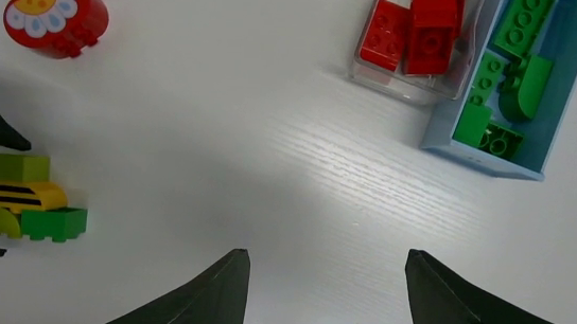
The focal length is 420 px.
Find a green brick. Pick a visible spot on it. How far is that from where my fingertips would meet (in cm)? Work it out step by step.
Where the fingertips would meet: at (327, 254), depth ≈ 14.9 cm
Green brick: at (11, 167), depth ≈ 30.0 cm
Forward = object depth − fingertip depth = 30.0 − 14.9 = 15.1 cm
Right of the fingertips ≈ -23.3 cm
Down from the fingertips ≈ -4.0 cm
Total distance = √(forward² + right² + down²) = √(15.1² + (-23.3)² + (-4.0)²) = 28.1 cm
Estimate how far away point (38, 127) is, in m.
0.33
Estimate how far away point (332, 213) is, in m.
0.35
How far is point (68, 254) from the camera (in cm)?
33.7
